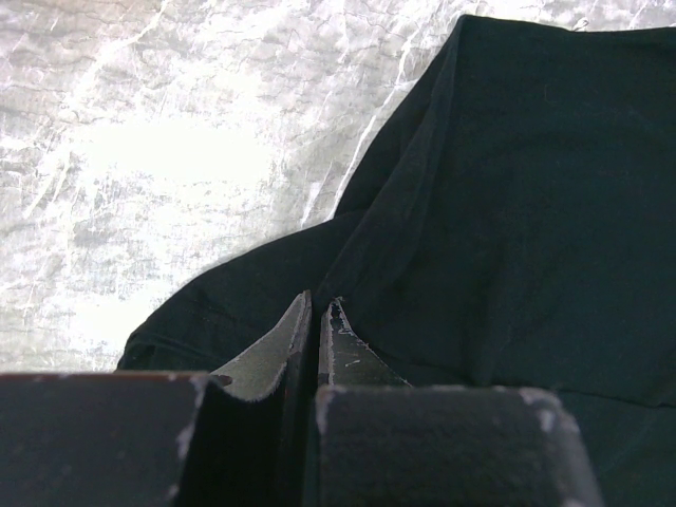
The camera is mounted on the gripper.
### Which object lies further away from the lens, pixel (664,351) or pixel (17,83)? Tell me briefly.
It's pixel (664,351).

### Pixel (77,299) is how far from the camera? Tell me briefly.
Estimated at 216mm.

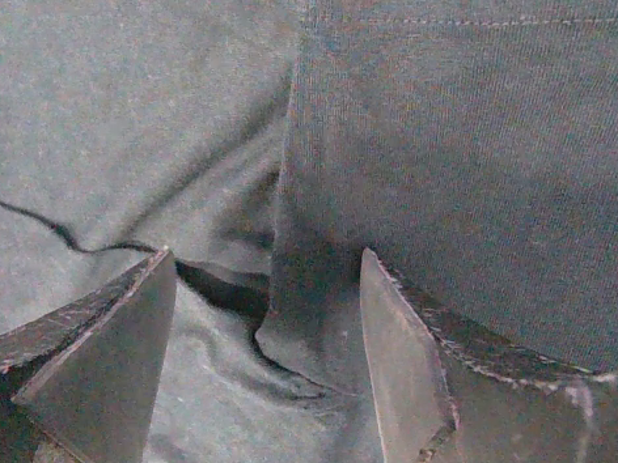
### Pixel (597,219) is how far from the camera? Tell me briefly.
Estimated at 123mm.

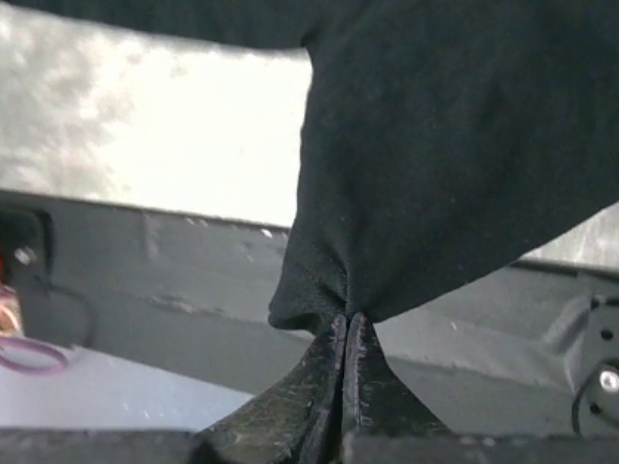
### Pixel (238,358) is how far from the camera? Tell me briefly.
Estimated at 401mm.

